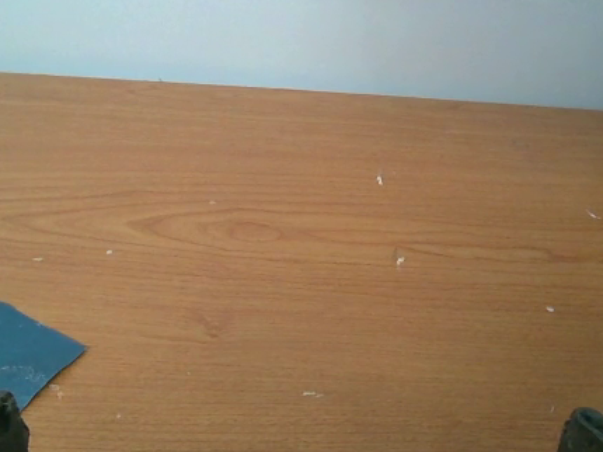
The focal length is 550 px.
pixel <442, 266> range from camera - 29.4 cm
more distant of pixel <276, 183> / pixel <483, 409> - pixel <276, 183>
pixel <146, 176> depth estimate - 34.0 cm
pixel <564, 419>/pixel <321, 271> closer to camera - pixel <564, 419>
Distance (pixel <483, 409>, pixel <276, 183>) - 18.1 cm
lens-to-pixel <83, 266> distance - 27.3 cm
d(pixel <146, 176>, pixel <83, 266>) - 8.5 cm
